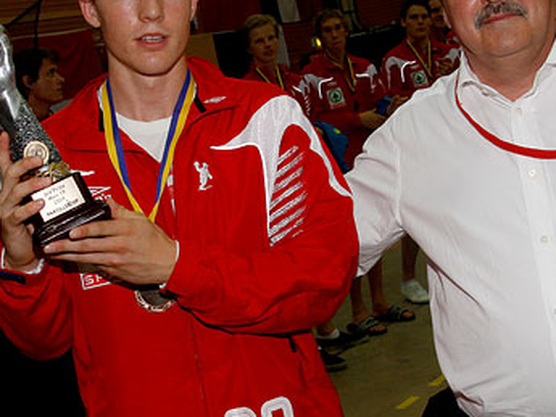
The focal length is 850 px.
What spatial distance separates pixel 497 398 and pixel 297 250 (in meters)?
0.53

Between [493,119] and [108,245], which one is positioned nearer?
[108,245]

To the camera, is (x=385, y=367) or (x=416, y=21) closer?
(x=385, y=367)

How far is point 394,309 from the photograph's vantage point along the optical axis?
582cm

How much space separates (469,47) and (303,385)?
0.78 metres

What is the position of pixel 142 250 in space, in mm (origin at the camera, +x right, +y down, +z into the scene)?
(-216, 68, 1386)

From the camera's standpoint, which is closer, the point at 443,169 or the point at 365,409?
the point at 443,169

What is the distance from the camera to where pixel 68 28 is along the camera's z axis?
1406 cm

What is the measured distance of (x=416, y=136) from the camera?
186 cm

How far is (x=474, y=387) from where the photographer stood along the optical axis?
5.64 ft

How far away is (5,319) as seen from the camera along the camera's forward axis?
1587 millimetres

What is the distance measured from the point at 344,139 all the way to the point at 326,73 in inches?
35.6

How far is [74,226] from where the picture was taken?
136 centimetres

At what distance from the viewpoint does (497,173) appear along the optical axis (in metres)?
1.69

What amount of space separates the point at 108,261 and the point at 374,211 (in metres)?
0.75

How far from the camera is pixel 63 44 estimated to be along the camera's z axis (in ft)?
38.3

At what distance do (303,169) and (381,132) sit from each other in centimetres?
38

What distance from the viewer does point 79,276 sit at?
1.66 metres

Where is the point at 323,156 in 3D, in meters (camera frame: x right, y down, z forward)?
(0.09, -0.10, 1.69)

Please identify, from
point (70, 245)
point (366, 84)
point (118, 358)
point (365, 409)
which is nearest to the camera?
point (70, 245)

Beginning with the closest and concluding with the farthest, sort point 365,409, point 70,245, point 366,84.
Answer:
1. point 70,245
2. point 365,409
3. point 366,84

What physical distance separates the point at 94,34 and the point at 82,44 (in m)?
1.24

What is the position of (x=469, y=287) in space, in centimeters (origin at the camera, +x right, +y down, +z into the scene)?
(40, 16, 171)
